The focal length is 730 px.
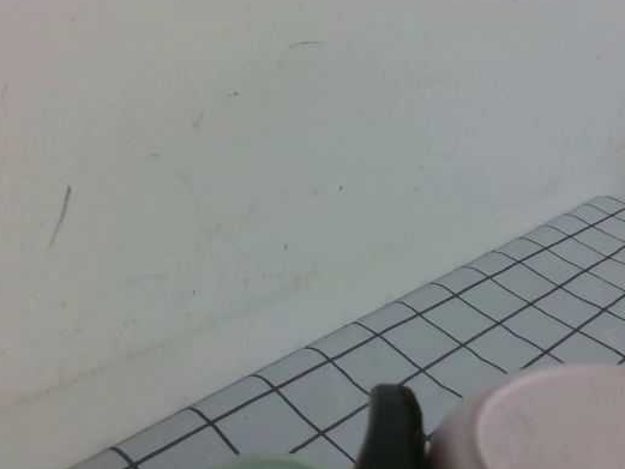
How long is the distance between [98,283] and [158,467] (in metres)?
0.12

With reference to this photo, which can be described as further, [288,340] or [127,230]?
[288,340]

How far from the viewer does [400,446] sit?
0.10 metres

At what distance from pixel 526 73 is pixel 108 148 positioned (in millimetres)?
347

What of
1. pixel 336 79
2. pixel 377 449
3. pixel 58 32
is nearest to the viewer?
pixel 377 449

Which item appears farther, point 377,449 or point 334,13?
point 334,13

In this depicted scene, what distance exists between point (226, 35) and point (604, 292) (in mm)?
463

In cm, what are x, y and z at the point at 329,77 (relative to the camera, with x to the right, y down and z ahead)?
(0.9, -8.7, 40.5)

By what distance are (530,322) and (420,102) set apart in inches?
9.02

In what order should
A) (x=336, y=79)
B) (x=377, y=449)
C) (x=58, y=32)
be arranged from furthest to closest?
(x=336, y=79) > (x=58, y=32) > (x=377, y=449)

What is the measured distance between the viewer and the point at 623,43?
0.65m

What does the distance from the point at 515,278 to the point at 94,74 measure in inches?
17.82

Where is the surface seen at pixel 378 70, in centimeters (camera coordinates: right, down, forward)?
(3.9, -9.6, 43.1)

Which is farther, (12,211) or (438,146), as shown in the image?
(438,146)

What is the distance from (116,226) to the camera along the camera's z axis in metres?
0.35

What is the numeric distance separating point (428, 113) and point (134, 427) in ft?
0.90

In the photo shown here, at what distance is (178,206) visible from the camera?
37.5 cm

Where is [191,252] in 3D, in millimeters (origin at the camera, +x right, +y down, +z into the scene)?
(-66, 10, 397)

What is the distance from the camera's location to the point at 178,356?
43.0cm

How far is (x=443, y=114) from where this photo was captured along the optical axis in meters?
0.50

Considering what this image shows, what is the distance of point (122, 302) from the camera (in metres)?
0.38

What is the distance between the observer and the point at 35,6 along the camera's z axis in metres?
0.28

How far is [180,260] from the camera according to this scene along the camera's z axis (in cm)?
39.5
